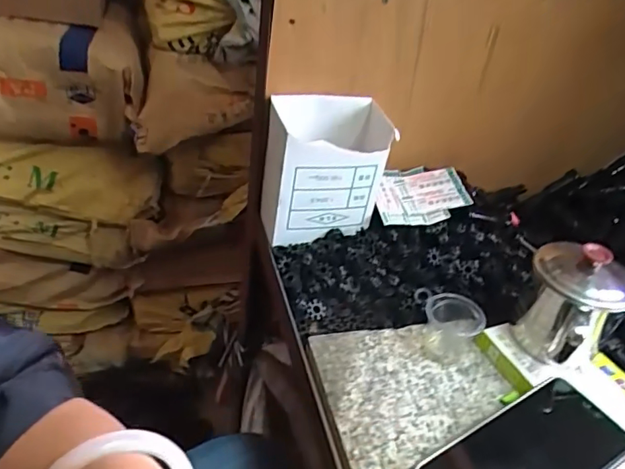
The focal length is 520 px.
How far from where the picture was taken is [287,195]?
0.545 m

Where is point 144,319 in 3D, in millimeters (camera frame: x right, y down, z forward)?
(-424, 214, 1305)

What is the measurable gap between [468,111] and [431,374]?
361 millimetres

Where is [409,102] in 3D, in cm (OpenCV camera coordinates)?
(11.7, -16.0, 62.5)

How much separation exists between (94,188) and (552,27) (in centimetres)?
84.2

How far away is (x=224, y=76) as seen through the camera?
0.974m

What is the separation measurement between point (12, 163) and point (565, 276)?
95.4 cm

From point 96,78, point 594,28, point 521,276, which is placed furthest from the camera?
point 96,78

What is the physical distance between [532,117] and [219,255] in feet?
2.454

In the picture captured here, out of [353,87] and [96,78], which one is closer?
[353,87]

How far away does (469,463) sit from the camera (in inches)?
14.66

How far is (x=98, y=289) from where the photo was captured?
49.34 inches

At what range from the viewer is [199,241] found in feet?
3.862

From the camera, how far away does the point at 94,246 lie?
1.119 meters

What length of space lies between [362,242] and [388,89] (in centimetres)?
18.3

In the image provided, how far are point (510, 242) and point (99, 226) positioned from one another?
2.716ft

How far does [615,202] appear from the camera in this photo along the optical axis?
69.9 cm

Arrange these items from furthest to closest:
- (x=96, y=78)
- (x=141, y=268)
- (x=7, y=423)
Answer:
(x=141, y=268), (x=96, y=78), (x=7, y=423)

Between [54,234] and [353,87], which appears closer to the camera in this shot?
[353,87]

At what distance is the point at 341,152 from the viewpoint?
524 millimetres

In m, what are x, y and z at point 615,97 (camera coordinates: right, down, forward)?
(0.396, -0.179, 0.677)

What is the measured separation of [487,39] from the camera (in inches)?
22.84

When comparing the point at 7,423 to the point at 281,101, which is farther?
the point at 281,101
